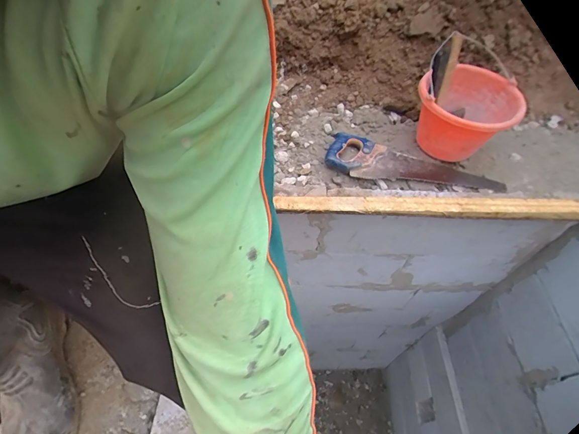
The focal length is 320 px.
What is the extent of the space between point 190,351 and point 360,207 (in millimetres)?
523

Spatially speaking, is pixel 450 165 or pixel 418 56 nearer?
pixel 450 165

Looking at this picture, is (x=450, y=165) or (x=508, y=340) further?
(x=508, y=340)

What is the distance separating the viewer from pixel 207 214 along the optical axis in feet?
0.635

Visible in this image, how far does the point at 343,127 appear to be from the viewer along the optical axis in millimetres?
895

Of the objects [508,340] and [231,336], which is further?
[508,340]

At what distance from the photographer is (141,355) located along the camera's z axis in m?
0.310

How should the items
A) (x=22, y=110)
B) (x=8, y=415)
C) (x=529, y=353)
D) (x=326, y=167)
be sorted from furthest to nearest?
(x=529, y=353) > (x=326, y=167) > (x=8, y=415) > (x=22, y=110)

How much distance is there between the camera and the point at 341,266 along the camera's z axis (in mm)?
972

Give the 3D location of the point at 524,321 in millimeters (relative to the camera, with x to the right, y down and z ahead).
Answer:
(694, 308, 938)

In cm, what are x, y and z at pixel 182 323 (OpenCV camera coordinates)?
(-7.6, 7.6, 22.5)

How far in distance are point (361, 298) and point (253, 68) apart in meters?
1.074

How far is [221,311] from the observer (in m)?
0.213

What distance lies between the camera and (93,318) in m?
0.311

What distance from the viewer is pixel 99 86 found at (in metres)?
0.154

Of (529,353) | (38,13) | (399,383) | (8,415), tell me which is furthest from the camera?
(399,383)

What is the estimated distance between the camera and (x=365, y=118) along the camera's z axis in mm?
947

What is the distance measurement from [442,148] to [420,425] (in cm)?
137.0

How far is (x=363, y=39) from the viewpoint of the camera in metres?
0.933

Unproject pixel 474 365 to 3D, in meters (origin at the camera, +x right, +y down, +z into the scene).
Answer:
(0.679, 0.548, 1.167)

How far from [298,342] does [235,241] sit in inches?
3.71

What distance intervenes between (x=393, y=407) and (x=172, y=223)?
2.021 meters

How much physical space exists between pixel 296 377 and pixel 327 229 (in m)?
0.595
